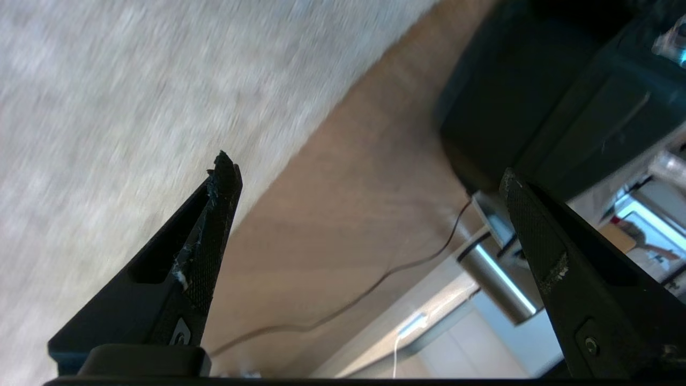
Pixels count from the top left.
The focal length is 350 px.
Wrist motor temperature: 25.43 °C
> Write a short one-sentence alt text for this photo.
An open black gripper is seen above a pale rug and a brown floor with a thin cable running across it.
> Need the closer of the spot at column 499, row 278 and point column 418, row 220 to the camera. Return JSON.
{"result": "point column 418, row 220"}
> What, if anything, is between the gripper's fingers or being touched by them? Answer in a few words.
Nothing, the gripper is empty.
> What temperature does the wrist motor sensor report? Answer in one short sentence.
The wrist motor temperature is 25.43 °C.
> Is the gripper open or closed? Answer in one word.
Open
